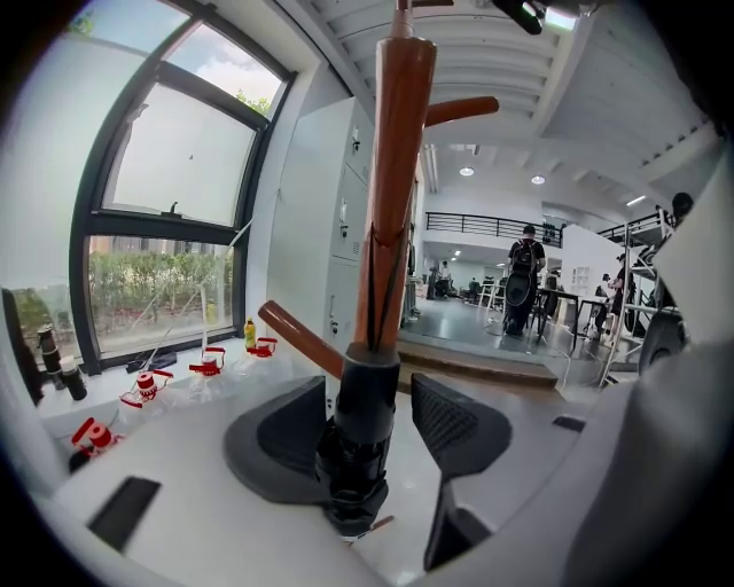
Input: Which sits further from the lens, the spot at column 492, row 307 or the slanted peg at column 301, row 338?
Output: the spot at column 492, row 307
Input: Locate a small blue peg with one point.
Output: small blue peg not visible
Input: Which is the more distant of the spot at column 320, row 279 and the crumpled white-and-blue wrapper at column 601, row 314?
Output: not visible
